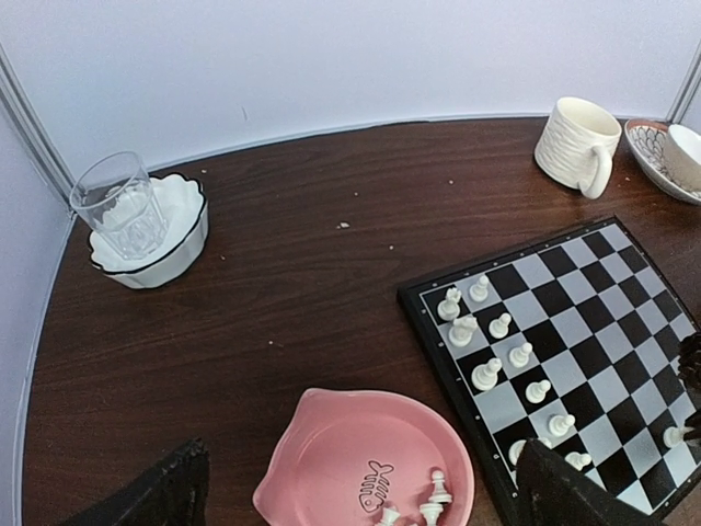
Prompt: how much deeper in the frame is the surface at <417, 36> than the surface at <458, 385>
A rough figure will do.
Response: approximately 156 mm

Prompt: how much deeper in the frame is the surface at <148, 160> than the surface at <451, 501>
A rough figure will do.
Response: approximately 264 mm

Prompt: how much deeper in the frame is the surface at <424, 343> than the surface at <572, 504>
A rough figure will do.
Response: approximately 218 mm

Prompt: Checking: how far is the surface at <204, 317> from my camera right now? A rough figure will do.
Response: approximately 313 mm

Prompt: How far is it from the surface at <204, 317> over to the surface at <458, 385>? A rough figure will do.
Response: approximately 225 mm

